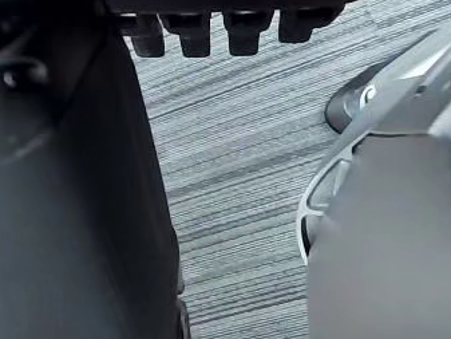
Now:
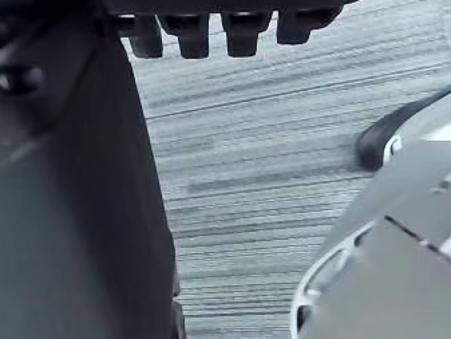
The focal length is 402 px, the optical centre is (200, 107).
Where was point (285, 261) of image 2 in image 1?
[255, 256]
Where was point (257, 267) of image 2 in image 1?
[228, 267]
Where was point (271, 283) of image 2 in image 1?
[244, 280]
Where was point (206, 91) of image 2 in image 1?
[152, 101]
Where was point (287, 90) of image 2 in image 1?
[229, 87]
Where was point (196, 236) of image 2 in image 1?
hidden
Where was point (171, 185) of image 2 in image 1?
hidden
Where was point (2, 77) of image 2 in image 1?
on the gripper
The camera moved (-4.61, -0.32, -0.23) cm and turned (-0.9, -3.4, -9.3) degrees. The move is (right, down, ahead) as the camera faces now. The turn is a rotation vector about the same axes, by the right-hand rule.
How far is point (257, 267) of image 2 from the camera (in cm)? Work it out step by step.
Same point in image 1: (228, 267)
Lens distortion: small
Corrected for the turn = (228, 267) rotated by (0.9, 3.4, 9.3) degrees = (226, 265)
Shift in x = 226 - 257 = -31 px
Pixels from centre = 226 - 200 = 26 px
Depth = (focal length · move right - pixels from centre · move ahead) / shift = (402 · (-4.61) - 26 · (-0.23)) / (-31) = (-1853.22 - (-5.98)) / (-31) = -1847.24 / (-31) = 59.6 cm
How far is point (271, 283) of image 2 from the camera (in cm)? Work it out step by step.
Same point in image 1: (244, 280)
Lens distortion: small
Corrected for the turn = (244, 280) rotated by (0.9, 3.4, 9.3) degrees = (240, 280)
Shift in x = 240 - 271 = -31 px
Pixels from centre = 240 - 200 = 40 px
Depth = (focal length · move right - pixels from centre · move ahead) / shift = (402 · (-4.61) - 40 · (-0.23)) / (-31) = (-1853.22 - (-9.2)) / (-31) = -1844.02 / (-31) = 59.5 cm
